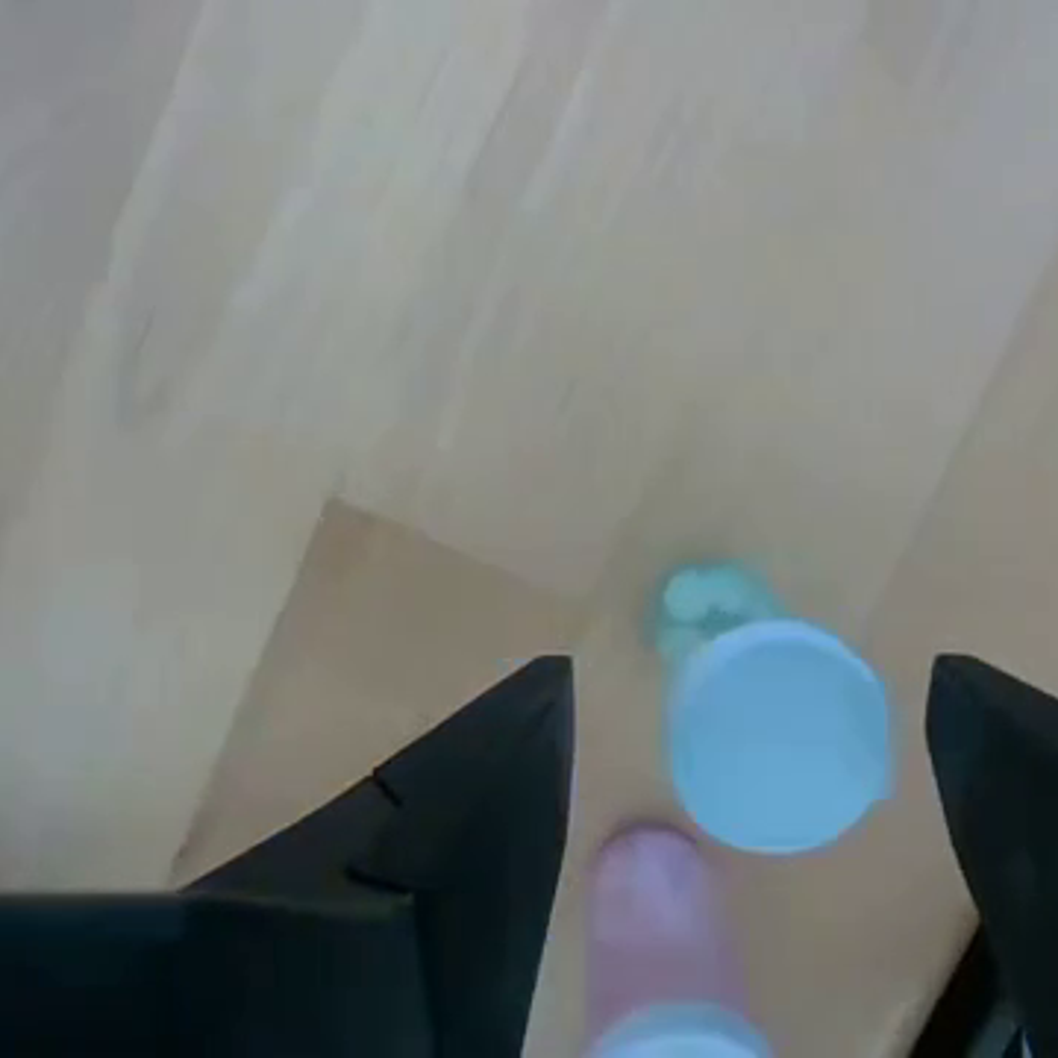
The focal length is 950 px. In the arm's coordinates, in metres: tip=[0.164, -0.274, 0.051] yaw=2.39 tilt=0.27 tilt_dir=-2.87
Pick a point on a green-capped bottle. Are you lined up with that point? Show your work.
Green-capped bottle: at (706, 601)
Where the gripper would land: (743, 698)
Gap right in the picture ≈ 0.006 m, after correcting for the viewing angle (in raw pixels, the point is left of the landing spot)
Gap up in the picture ≈ 0.003 m
Picture right, in the arm's axes = (cos(yaw), sin(yaw)) = (cos(2.39), sin(2.39)) = (-0.731, 0.683)
Picture up, in the arm's axes = (-sin(yaw), cos(yaw)) = (-0.683, -0.731)
Move = gap right × picture right + gap up × picture up = 0.006 × (-0.731, 0.683) + 0.003 × (-0.683, -0.731) = (-0.006, 0.002) m
Target = tip + move = (0.164, -0.274) + (-0.006, 0.002) = (0.158, -0.272) m
Distance to move = √((-0.006)² + 0.002²) = 0.006 m
Lined up (within 0.02 m)? 0.006 < 0.02, so yes
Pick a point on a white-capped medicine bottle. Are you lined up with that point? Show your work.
White-capped medicine bottle: at (774, 739)
Where the gripper would land: (743, 698)
Gap right in the picture ≈ 0.004 m
Gap up in the picture ≈ -0.004 m
Picture right, in the arm's axes = (cos(yaw), sin(yaw)) = (cos(2.39), sin(2.39)) = (-0.731, 0.683)
Picture up, in the arm's axes = (-sin(yaw), cos(yaw)) = (-0.683, -0.731)
Move = gap right × picture right + gap up × picture up = 0.004 × (-0.731, 0.683) + (-0.004) × (-0.683, -0.731) = (0.000, 0.006) m
Target = tip + move = (0.164, -0.274) + (0.000, 0.006) = (0.164, -0.268) m
Distance to move = √(0.000² + 0.006²) = 0.006 m
Lined up (within 0.02 m)? 0.006 < 0.02, so yes
